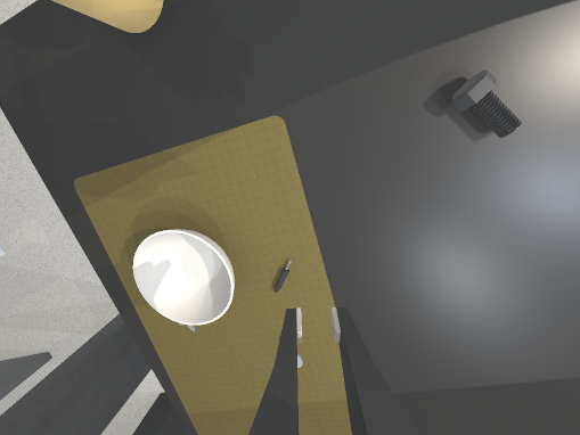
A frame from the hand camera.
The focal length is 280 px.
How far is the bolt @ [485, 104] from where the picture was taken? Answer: About 24.2 cm from the camera.
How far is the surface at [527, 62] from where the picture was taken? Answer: About 24.7 cm from the camera.
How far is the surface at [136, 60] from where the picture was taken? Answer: About 30.6 cm from the camera.
